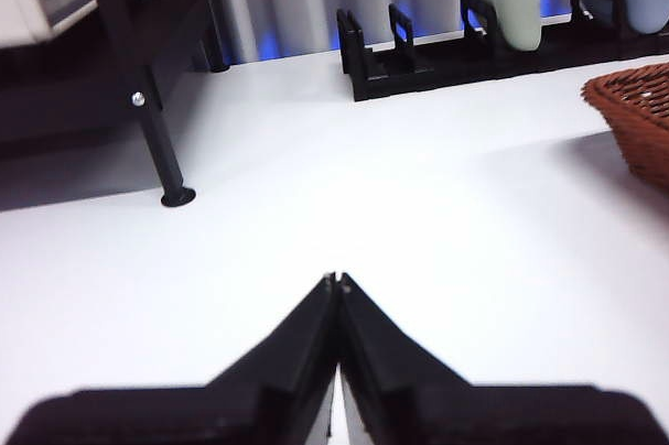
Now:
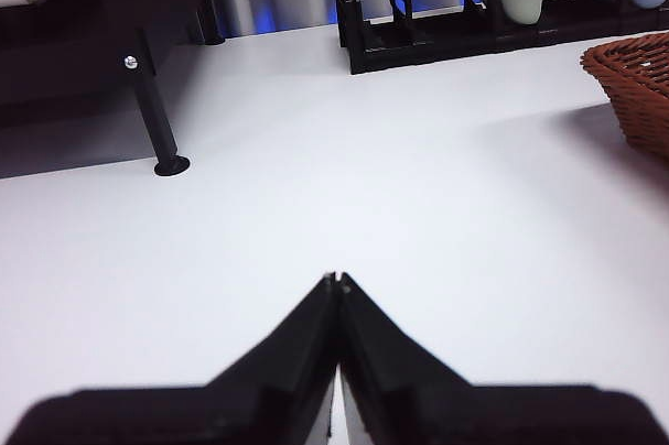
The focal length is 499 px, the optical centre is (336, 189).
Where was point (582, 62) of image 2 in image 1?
[583, 93]
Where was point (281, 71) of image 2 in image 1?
[285, 98]
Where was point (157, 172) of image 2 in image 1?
[163, 203]
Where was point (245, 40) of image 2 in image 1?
[249, 66]
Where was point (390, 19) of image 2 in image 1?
[392, 45]
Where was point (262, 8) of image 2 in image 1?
[266, 34]
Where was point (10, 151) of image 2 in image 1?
[18, 182]
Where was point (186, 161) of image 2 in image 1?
[192, 192]
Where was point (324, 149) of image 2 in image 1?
[328, 179]
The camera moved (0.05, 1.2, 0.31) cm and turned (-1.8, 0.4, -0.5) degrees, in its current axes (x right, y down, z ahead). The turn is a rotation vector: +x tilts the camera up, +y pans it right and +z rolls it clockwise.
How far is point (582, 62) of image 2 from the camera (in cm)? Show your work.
In image 1: (583, 93)
Lens distortion: small
Corrected for the turn = (583, 93) rotated by (1.8, -0.4, 0.5) degrees = (581, 79)
Disparity in y = 79 − 62 = 17 px
Pixels from centre = 79 − 189 = -110 px
Depth = (focal length × move down − pixels from centre × move ahead) / disparity = (499 × 1.2 − (-110) × 0.31) / 17 = (598.8 − (-34.1)) / 17 = 632.9 / 17 = 37.2 cm
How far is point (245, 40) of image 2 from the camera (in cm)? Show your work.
In image 1: (249, 66)
Lens distortion: small
Corrected for the turn = (249, 66) rotated by (1.8, -0.4, 0.5) degrees = (246, 48)
Disparity in y = 48 − 40 = 8 px, too small to triangulate
Depth by eye ≈ 74.1 cm
